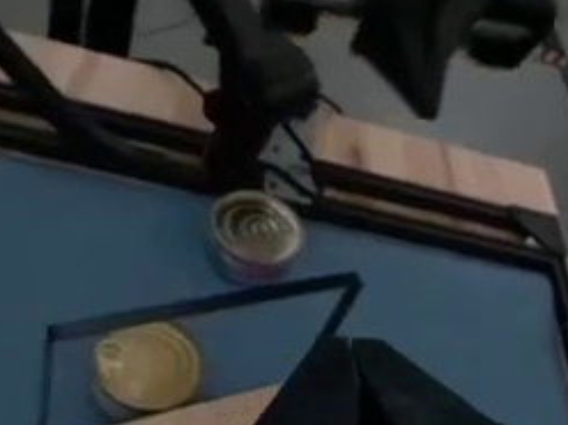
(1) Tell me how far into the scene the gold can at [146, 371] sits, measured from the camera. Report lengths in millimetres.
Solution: Approximately 569 mm.
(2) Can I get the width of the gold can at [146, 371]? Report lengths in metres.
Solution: 0.081 m or so.
